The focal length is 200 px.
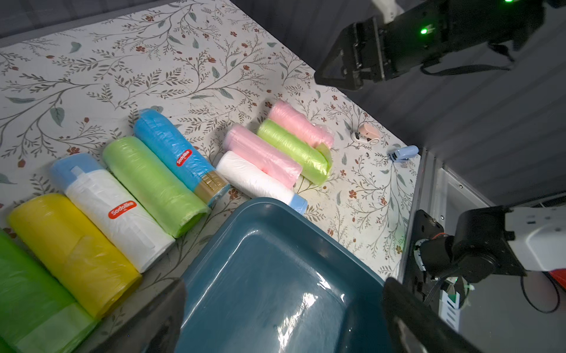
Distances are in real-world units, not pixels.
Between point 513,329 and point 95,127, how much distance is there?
0.819 metres

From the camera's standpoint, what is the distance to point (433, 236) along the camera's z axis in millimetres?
420

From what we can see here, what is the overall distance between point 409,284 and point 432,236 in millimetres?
132

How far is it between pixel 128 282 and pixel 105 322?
0.172ft

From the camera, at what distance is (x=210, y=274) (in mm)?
251

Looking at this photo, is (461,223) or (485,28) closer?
(485,28)

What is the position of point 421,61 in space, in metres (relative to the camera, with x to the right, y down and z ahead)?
(0.152, -0.118, 0.216)

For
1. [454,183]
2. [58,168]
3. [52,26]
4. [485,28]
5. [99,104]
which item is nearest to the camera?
[485,28]

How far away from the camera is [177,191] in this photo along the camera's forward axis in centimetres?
24.5

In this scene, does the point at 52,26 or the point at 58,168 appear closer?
the point at 58,168

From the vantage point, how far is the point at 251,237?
29.0cm

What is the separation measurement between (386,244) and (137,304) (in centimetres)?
39.4

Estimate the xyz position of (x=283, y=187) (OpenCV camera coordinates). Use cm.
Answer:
(0.2, 1.8, 30.6)

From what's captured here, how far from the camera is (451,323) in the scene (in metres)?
0.352

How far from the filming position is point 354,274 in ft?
0.892

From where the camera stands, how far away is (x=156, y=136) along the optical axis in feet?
0.878

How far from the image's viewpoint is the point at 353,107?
53.1 cm

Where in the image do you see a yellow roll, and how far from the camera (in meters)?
(70, 250), 0.193 meters
